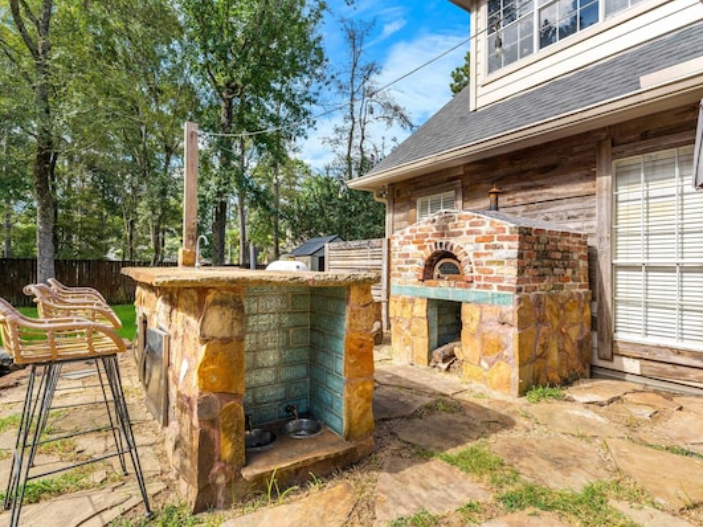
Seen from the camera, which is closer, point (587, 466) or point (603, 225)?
point (587, 466)

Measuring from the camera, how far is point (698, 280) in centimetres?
402

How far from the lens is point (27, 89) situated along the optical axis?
8013mm

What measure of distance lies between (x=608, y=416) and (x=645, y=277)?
1806 millimetres

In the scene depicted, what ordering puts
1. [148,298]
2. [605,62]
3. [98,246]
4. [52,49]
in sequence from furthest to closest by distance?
[98,246] → [52,49] → [605,62] → [148,298]

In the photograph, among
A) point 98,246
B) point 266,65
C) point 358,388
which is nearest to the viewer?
point 358,388

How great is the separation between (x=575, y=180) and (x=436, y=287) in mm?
2234

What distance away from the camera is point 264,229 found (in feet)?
66.1

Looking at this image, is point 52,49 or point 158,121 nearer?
point 52,49

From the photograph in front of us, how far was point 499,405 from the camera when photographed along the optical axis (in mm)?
3667

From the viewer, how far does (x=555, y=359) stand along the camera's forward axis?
4.24 m

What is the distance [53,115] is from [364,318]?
9482 millimetres

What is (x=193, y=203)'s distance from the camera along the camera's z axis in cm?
414

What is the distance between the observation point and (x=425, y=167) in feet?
20.7

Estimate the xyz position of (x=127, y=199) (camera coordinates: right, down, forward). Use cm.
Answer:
(-922, -265, 1539)

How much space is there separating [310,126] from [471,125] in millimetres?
8335

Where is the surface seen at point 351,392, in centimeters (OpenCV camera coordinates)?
(-1, 86, 258)

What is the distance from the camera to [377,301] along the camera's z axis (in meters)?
7.06

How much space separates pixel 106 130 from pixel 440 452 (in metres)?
12.6

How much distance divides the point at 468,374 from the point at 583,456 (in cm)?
160

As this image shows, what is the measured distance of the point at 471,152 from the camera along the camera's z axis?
554cm

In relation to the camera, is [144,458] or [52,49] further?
[52,49]

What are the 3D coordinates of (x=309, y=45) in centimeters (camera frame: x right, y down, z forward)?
(-146, -739, 1283)
